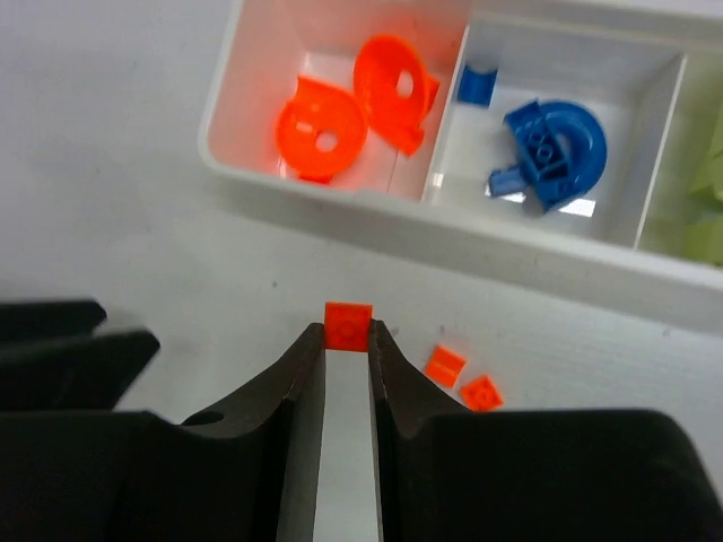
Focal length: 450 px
> After turning this image a quarter turn counterclockwise, is the small orange brick located at (x=445, y=364) above or below the orange rounded lego located at (x=322, y=110)?
(A) above
(B) below
A
> To slide the orange rounded lego located at (x=322, y=110) toward the small orange brick located at (x=445, y=364), which way should I push it, right or left, from the camera's view?
(A) right
(B) left
A
